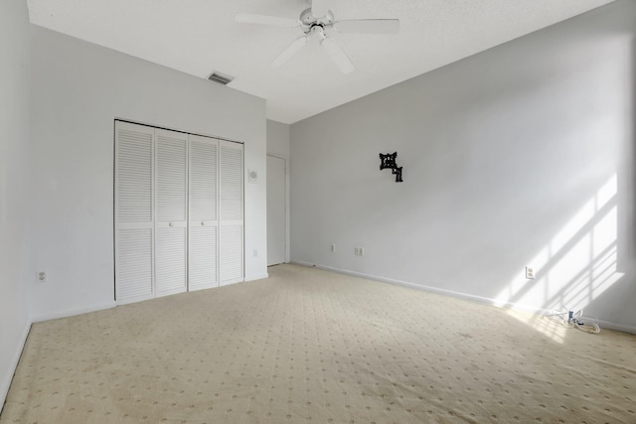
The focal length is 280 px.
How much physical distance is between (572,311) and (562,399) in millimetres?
1393

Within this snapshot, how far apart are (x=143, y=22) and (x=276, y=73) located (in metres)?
1.42

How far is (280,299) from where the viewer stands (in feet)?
10.7

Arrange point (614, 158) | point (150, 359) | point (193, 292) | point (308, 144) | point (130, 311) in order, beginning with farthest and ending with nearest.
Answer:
point (308, 144) → point (193, 292) → point (130, 311) → point (614, 158) → point (150, 359)

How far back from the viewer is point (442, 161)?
3.37 m

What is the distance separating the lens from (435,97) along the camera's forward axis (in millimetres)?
3422

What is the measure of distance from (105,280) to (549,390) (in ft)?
12.3

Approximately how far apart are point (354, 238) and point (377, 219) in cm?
52

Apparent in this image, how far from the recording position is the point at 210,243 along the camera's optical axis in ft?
12.2

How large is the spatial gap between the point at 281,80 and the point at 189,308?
117 inches

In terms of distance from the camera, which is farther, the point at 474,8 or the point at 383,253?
the point at 383,253

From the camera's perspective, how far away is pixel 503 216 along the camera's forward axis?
2.91 meters

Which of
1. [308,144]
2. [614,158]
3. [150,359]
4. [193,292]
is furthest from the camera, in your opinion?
[308,144]

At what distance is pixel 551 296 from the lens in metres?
2.65

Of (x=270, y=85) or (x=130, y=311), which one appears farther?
(x=270, y=85)

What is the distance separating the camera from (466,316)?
2.72 meters

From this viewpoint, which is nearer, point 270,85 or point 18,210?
point 18,210

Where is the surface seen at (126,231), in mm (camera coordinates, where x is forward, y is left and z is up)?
(3037, 2088, -217)

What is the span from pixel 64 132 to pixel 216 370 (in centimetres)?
267

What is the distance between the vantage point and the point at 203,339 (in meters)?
2.23

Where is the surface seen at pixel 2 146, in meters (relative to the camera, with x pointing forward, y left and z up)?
(1.55, 1.76, 0.37)

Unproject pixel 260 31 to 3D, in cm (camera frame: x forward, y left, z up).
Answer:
(265, 54, 172)

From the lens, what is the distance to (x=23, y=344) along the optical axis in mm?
2070
